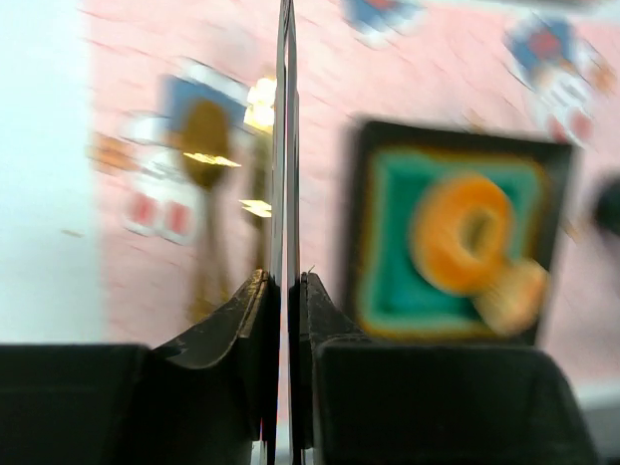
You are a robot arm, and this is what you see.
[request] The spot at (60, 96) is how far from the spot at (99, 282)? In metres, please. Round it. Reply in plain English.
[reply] It's about 0.14 meters.
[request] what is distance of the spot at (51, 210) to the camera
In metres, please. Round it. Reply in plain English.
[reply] That's 0.28 meters.
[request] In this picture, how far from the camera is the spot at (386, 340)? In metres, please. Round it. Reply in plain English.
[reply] Estimated at 0.34 meters.
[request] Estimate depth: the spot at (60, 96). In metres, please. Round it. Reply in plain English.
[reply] Roughly 0.27 meters.
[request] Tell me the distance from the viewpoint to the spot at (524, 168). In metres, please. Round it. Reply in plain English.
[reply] Approximately 0.34 meters.
